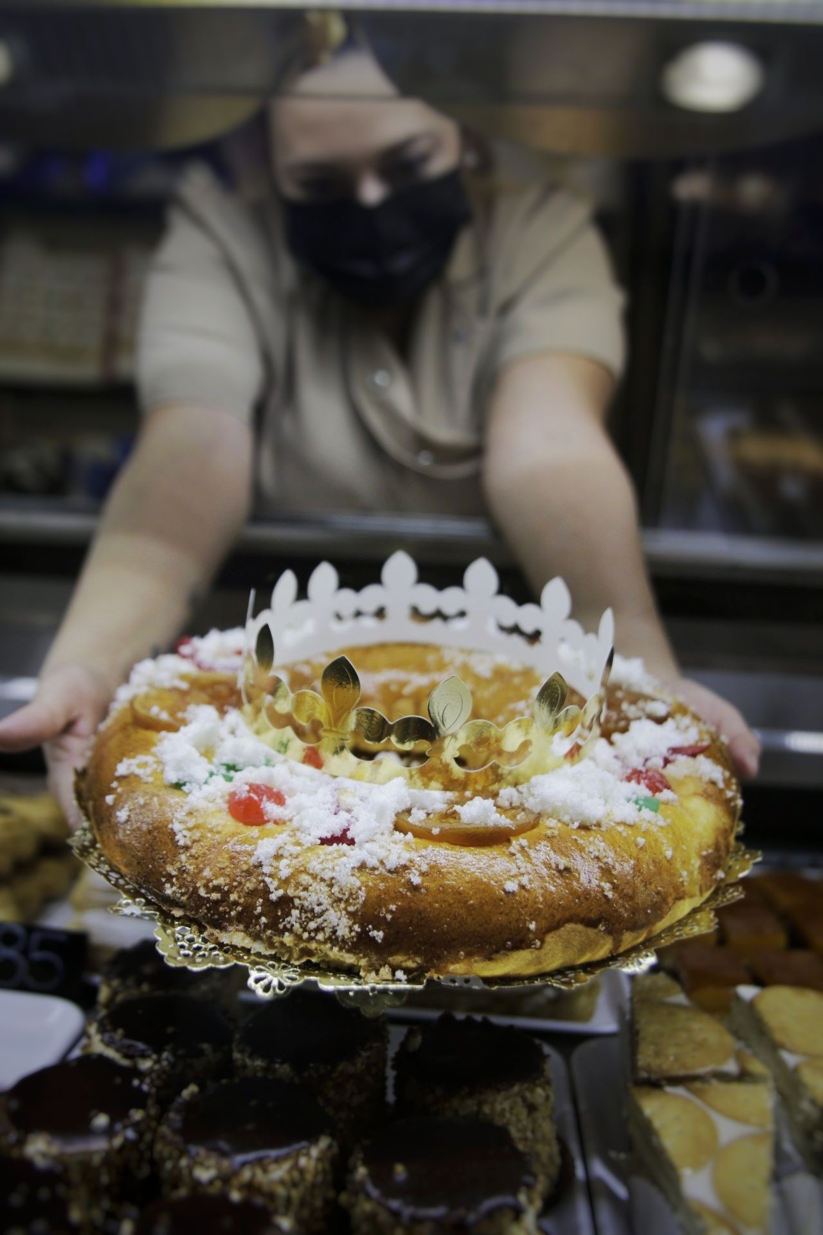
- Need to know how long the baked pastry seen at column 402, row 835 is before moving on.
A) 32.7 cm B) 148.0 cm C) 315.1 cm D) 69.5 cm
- A)
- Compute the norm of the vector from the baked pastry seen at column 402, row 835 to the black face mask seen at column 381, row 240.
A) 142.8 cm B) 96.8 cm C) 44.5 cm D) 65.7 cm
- C)
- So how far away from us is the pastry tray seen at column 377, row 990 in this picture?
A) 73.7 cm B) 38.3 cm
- A)
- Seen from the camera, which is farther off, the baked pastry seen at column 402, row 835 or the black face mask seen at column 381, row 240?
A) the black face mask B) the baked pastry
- A)
